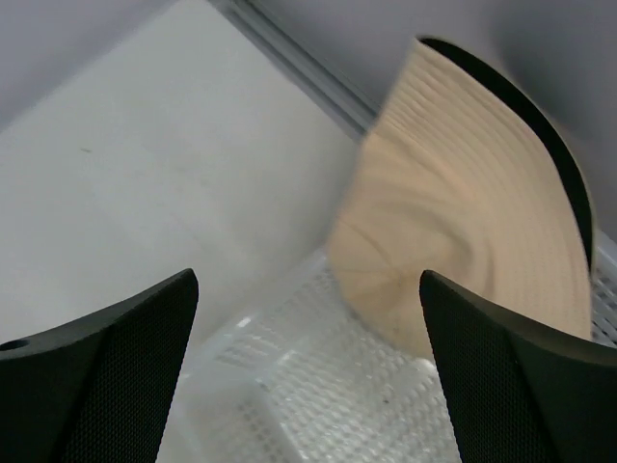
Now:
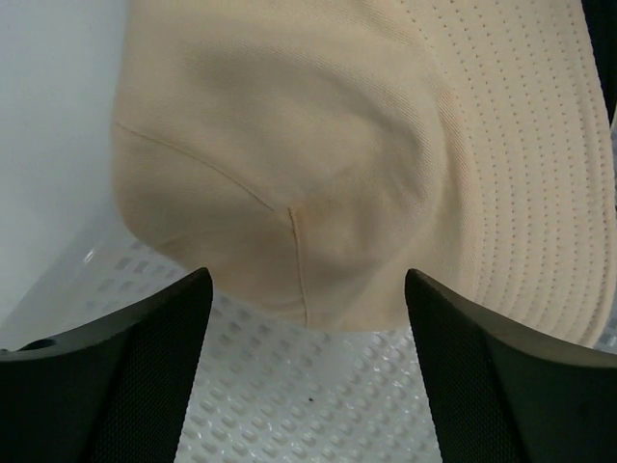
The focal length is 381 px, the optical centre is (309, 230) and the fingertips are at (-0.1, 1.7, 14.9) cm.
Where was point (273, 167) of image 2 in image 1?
[396, 246]
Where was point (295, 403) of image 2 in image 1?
[375, 401]
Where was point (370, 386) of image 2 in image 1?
[426, 404]
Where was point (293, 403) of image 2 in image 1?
[374, 400]
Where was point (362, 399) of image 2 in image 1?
[420, 412]
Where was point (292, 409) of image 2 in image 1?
[372, 404]
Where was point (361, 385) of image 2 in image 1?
[420, 401]
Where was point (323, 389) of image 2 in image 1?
[395, 396]
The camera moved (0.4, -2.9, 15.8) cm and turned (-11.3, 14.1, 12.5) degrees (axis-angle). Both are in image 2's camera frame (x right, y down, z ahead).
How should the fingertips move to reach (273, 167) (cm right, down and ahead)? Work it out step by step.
Match in image 1: (396, 246)
Lens distortion: small
Corrected for the turn = (396, 246) rotated by (11.3, -14.1, -12.5) degrees = (295, 162)
Shift in x = 295 - 273 = 22 px
Pixels from centre = 295 - 309 = -14 px
Depth = (focal length * move right - pixels from centre * move ahead) / shift = (381 * 0.4 - (-14) * 15.8) / 22 = (152.4 - (-221.2)) / 22 = 373.6 / 22 = 17.0 cm
Right of the camera = (x - centre x) * depth / focal length = (273 - 309) * 17.0 / 381 = -1.6 cm
Down from the camera = (y - centre y) * depth / focal length = (167 - 230) * 17.0 / 381 = -2.8 cm
From the fingertips = (right, down, depth) - fingertips = (-1.6, -2.8, 17.0) - (-0.1, 1.7, 14.9) = (-1.5, -4.5, 2.1) cm
If I closed now, would that point be between the fingertips? no
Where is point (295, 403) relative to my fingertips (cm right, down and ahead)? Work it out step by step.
Match in image 1: (375, 401)
Lens distortion: small
Corrected for the turn = (375, 401) rotated by (11.3, -14.1, -12.5) degrees = (305, 308)
Shift in y = 308 - 403 = -95 px
Pixels from centre = 308 - 230 = 78 px
Depth = (focal length * move down - pixels from centre * move ahead) / shift = (381 * (-2.9) - 78 * 15.8) / (-95) = (-1104.9 - 1232.4) / (-95) = -2337.3 / (-95) = 24.6 cm
Right of the camera: about -0.9 cm
Down from the camera: about 11.3 cm
From the fingertips = (right, down, depth) - fingertips = (-0.9, 11.3, 24.6) - (-0.1, 1.7, 14.9) = (-0.8, 9.6, 9.7) cm
If I closed now, would that point be between the fingertips? no
